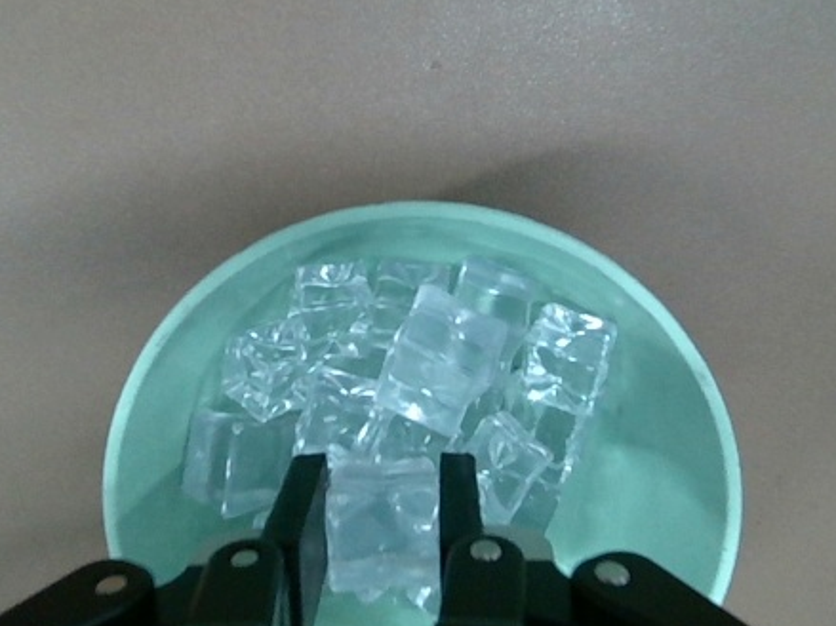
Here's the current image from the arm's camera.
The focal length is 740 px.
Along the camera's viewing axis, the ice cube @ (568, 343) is 0.177 m out.
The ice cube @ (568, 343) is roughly 0.019 m across.
